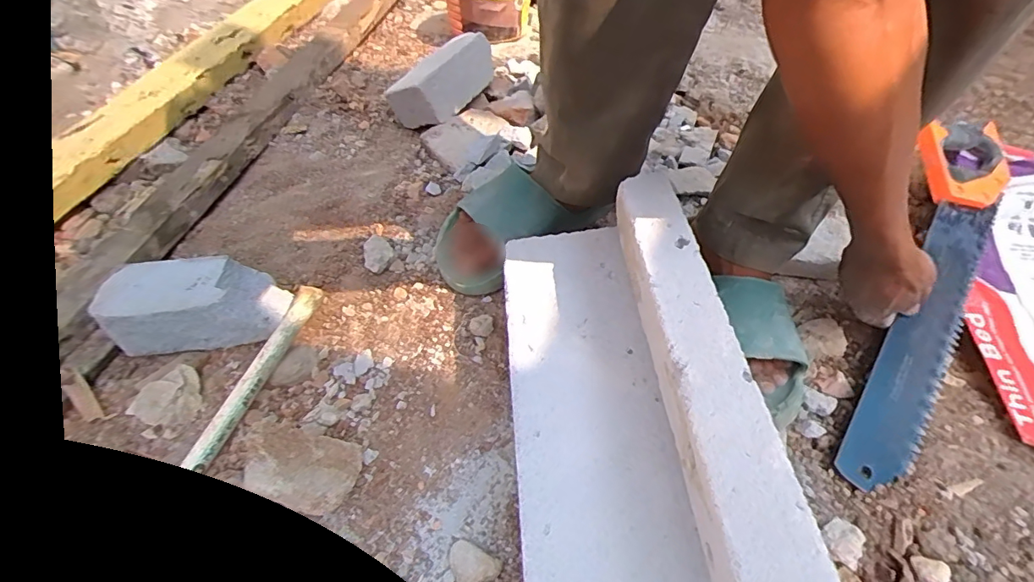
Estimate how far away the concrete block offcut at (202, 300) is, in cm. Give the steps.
Edges: (89, 314), (292, 294)
Actual size ≈ 23.2 cm
Size in the image = √((292 - 89)² + (314 - 294)²) = 204 px
Focal length ≈ 480 px
Depth = focal length · actual size / size in the image = 480 · 23.2 / 204 = 54.6 cm
